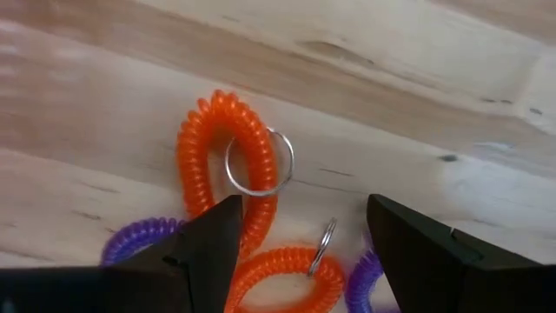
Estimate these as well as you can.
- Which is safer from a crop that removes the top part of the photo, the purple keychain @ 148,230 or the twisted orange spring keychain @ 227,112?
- The purple keychain
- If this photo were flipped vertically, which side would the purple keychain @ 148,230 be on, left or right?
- Left
